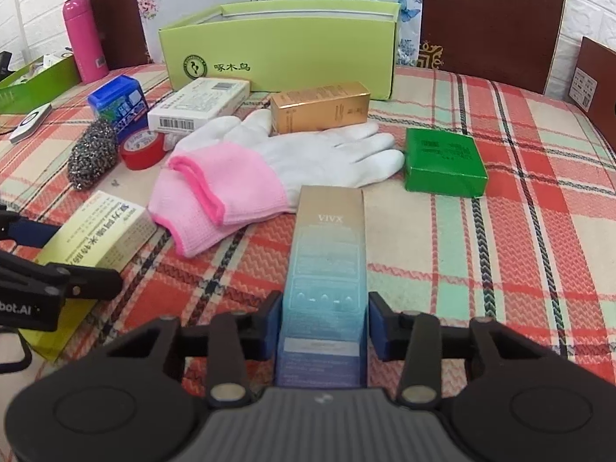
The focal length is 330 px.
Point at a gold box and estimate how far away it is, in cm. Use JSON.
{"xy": [335, 104], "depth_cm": 25.1}
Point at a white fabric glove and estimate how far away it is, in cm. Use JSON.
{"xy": [238, 184], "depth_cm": 19.3}
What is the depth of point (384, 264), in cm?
18.7
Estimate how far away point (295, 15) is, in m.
0.41
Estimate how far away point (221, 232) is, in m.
0.19
